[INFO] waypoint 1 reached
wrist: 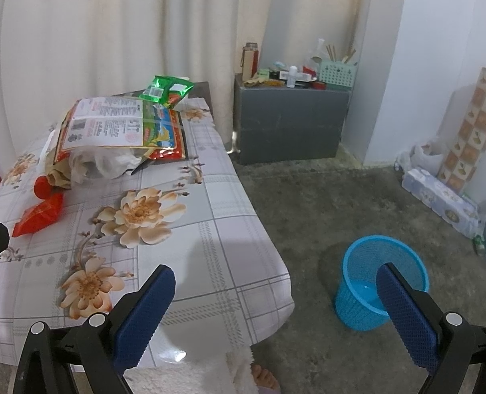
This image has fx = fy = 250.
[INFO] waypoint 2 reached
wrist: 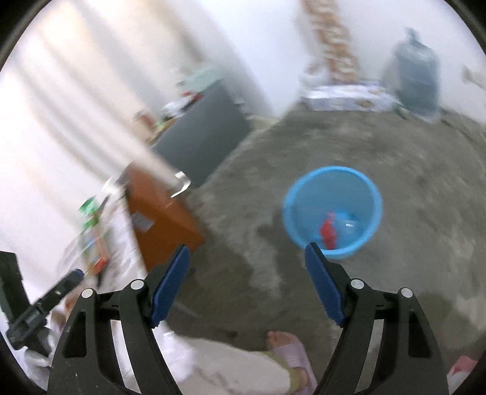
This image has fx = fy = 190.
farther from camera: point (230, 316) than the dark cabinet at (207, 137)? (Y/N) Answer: N.
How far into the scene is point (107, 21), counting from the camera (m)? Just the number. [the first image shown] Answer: 0.763
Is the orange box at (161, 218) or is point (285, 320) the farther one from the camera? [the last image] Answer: orange box at (161, 218)
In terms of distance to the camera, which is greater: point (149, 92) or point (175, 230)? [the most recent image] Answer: point (149, 92)
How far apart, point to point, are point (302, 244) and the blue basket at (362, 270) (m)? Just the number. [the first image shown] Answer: 0.262
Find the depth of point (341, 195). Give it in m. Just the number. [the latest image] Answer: 0.512
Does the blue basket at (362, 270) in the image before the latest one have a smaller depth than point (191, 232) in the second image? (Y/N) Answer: Y.
